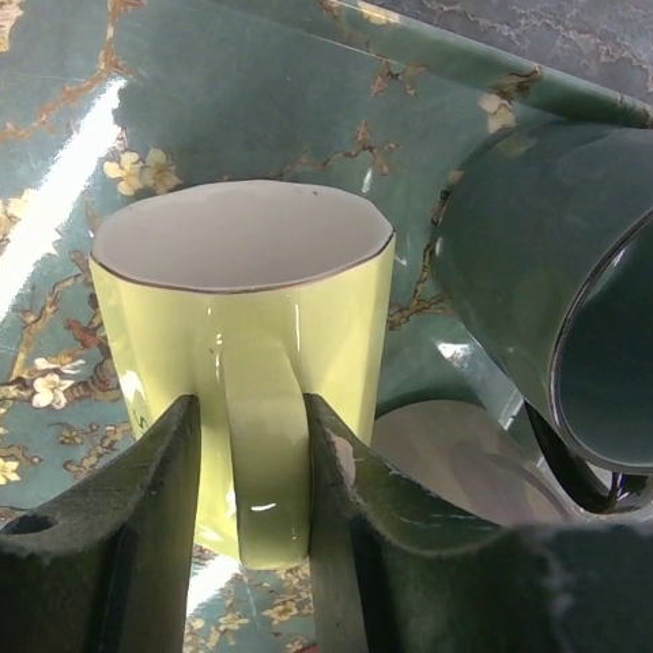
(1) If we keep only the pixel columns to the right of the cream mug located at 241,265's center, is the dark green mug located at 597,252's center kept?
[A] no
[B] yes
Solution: B
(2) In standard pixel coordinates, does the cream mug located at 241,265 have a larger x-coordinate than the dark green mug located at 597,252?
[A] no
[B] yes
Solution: A
